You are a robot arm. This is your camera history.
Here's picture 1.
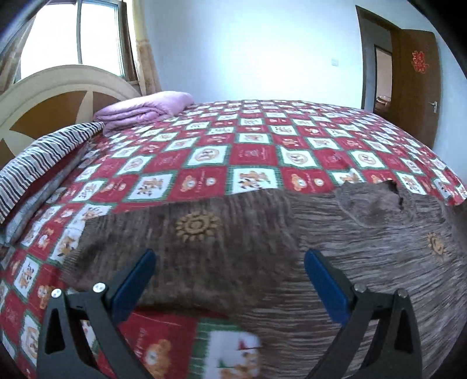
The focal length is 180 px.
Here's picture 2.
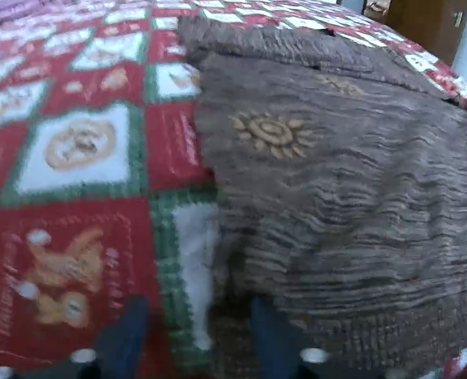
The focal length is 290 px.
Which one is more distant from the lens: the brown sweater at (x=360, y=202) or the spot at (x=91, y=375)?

the brown sweater at (x=360, y=202)

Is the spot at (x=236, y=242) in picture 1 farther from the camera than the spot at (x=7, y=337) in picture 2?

yes

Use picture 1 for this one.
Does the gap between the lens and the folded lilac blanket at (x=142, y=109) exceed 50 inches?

no

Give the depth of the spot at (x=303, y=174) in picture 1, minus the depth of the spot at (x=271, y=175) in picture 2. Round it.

6 inches

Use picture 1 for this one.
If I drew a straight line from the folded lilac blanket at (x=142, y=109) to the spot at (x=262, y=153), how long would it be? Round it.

approx. 29 inches

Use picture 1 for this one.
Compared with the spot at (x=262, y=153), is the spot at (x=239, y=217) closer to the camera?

yes

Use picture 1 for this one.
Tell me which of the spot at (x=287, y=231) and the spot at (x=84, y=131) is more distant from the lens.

the spot at (x=84, y=131)

